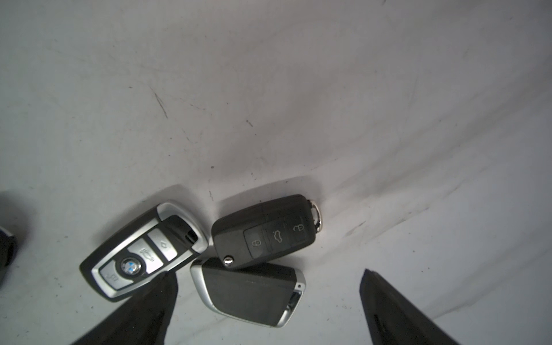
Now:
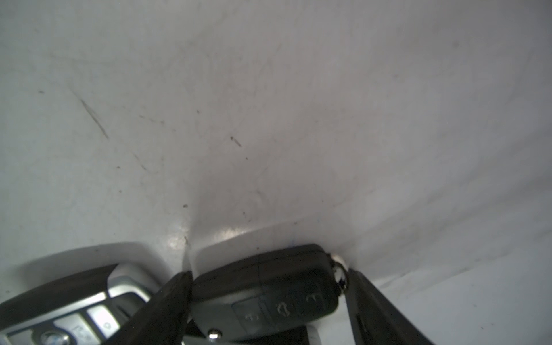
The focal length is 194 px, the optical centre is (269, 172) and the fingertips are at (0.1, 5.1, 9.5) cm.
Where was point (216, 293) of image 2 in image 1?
[231, 225]
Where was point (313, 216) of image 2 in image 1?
[298, 177]
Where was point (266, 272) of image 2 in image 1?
[267, 209]
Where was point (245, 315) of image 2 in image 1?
[252, 241]
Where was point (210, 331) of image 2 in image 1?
[225, 257]
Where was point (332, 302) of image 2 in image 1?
[311, 233]
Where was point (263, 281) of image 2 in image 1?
[265, 214]
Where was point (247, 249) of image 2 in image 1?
[252, 201]
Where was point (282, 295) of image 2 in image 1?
[278, 225]
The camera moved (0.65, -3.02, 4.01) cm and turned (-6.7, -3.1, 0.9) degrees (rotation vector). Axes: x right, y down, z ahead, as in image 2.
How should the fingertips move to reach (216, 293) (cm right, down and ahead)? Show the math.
In image 1: (231, 225)
Lens distortion: small
With the camera's turn undone = (231, 225) rotated by (6.7, 3.1, -0.9) degrees = (243, 201)
Shift in y = 201 - 293 = -92 px
Pixels from centre = 201 - 172 = 29 px
Depth = (focal length * move down - pixels from centre * move ahead) / shift = (194 * (-3.02) - 29 * 4.01) / (-92) = (-585.88 - 116.29) / (-92) = -702.17 / (-92) = 7.6 cm
Right of the camera ~ -2.1 cm
Down from the camera ~ 4.5 cm
Offset = (right, down, depth) - fingertips = (-2.1, 4.5, 7.6) - (0.1, 5.1, 9.5) = (-2.2, -0.6, -1.9) cm
Between the fingers? maybe
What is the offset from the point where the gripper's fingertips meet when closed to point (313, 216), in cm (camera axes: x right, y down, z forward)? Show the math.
In image 1: (298, 177)
Lens distortion: small
With the camera's turn undone = (298, 177) rotated by (6.7, 3.1, -0.9) degrees = (309, 154)
Shift in y = 154 - 216 = -62 px
Pixels from centre = 154 - 172 = -18 px
Depth = (focal length * move down - pixels from centre * move ahead) / shift = (194 * (-3.02) - (-18) * 4.01) / (-62) = (-585.88 - (-72.18)) / (-62) = -513.7 / (-62) = 8.3 cm
Right of the camera = (x - centre x) * depth / focal length = (313 - 269) * 8.3 / 194 = 1.9 cm
Down from the camera = (y - centre y) * depth / focal length = (216 - 172) * 8.3 / 194 = 1.9 cm
Offset = (right, down, depth) - fingertips = (1.9, 1.9, 8.3) - (0.1, 5.1, 9.5) = (1.8, -3.2, -1.2) cm
Between the fingers? no
